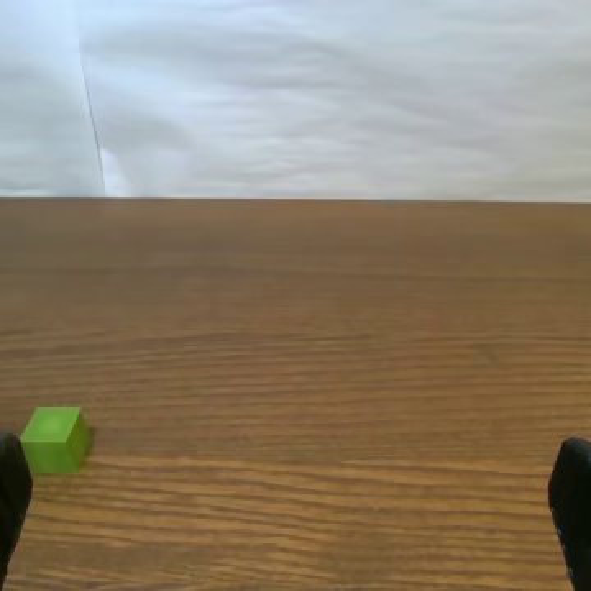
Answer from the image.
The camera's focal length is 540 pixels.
Q1. Camera distance of the small green cube?
A1. about 11.4 inches

Q2. For alignment with the small green cube, would you move the gripper left or right?
A2. left

